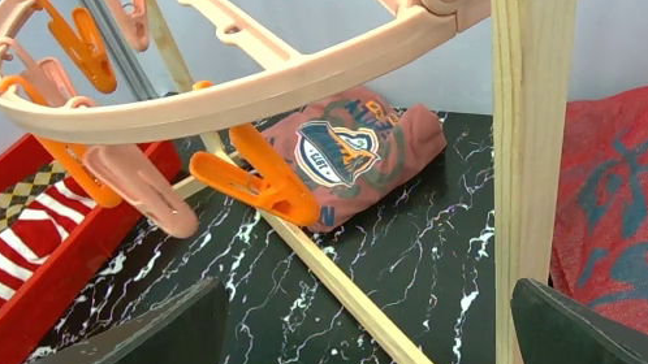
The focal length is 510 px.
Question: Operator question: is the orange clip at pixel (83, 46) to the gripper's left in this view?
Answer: Yes

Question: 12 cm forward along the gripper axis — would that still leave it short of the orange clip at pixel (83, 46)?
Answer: Yes

